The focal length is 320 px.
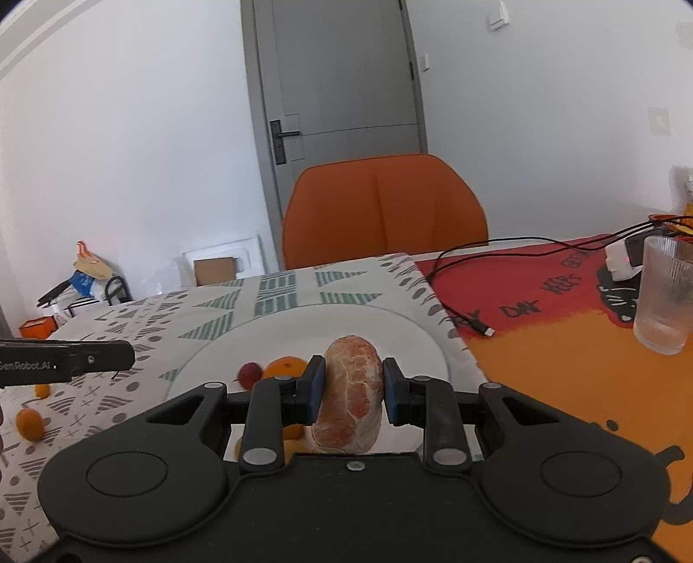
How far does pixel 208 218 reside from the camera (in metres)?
1.608

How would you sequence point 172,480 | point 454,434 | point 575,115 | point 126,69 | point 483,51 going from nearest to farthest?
point 172,480 < point 454,434 < point 575,115 < point 483,51 < point 126,69

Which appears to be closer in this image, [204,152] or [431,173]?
[431,173]

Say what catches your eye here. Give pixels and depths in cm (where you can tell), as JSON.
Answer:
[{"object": "cable", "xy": [468, 320]}, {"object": "peeled orange", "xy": [352, 389], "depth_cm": 11.0}, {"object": "red fruit", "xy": [250, 374]}, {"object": "glass", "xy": [665, 298]}]

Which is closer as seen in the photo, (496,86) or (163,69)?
(496,86)

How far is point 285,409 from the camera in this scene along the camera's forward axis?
0.090 metres

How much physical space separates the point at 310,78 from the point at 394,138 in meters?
0.554

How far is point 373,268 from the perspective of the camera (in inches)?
19.03

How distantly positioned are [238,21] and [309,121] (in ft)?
2.466

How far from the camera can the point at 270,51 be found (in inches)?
51.52

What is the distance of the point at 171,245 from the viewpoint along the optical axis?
5.334 ft

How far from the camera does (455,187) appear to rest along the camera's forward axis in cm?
72.9

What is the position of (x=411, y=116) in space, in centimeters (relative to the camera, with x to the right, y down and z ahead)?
(29.4, -90.7, 154.8)

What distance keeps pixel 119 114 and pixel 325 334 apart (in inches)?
76.60

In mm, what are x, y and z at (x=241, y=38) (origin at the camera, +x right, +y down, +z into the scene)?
(-605, -1307, 1252)

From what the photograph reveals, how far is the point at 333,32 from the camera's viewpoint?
1.311 m

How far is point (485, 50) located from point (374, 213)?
752 mm

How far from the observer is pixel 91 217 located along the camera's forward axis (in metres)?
1.460
